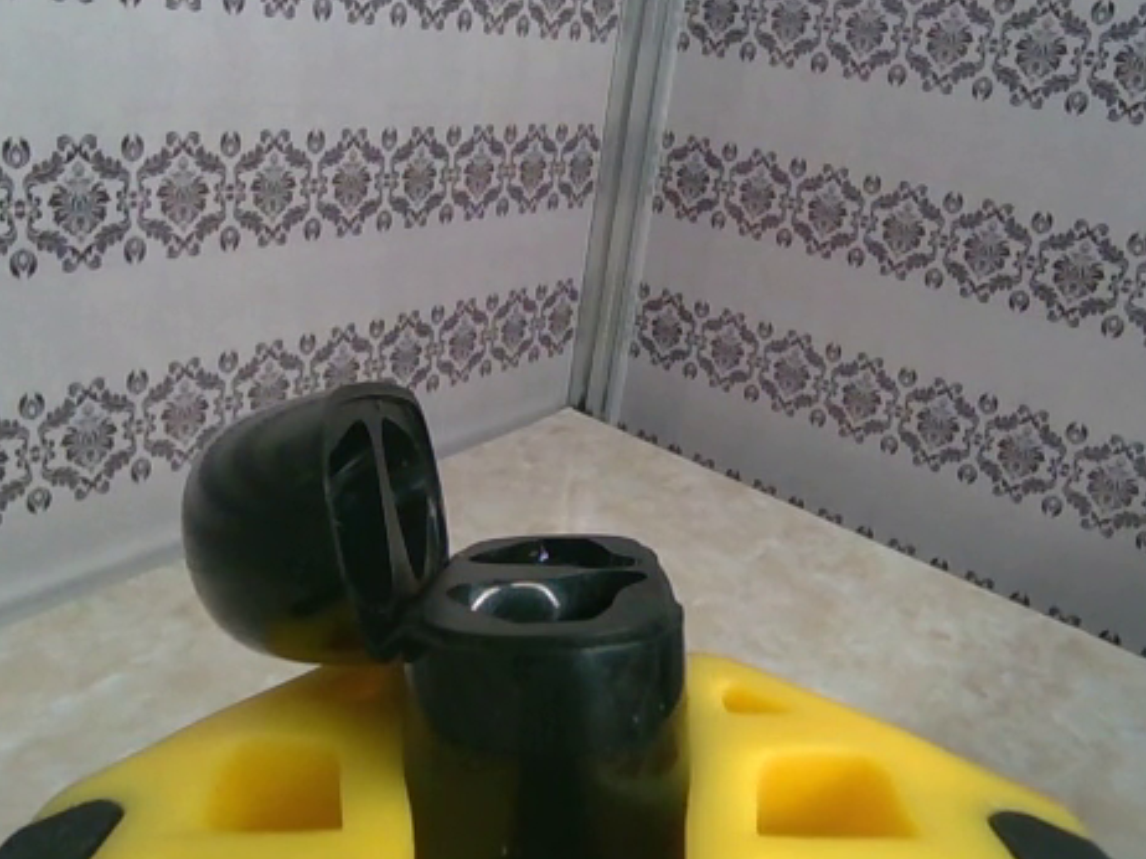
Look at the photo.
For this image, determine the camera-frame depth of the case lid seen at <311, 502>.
6.5cm
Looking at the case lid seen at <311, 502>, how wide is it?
1.9cm
